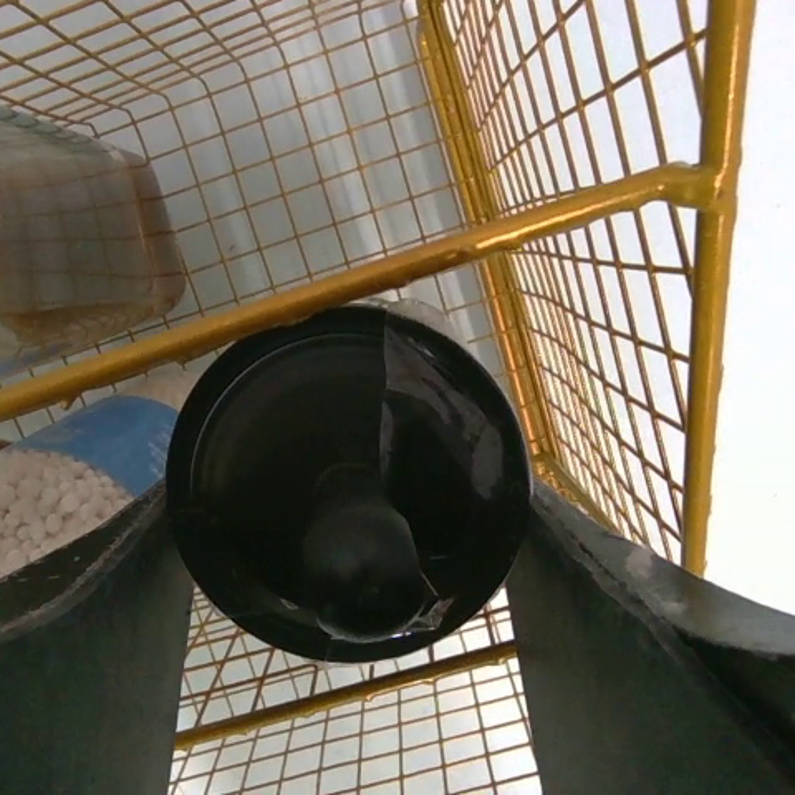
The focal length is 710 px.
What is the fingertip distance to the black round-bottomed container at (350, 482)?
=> Roughly 3.7 centimeters.
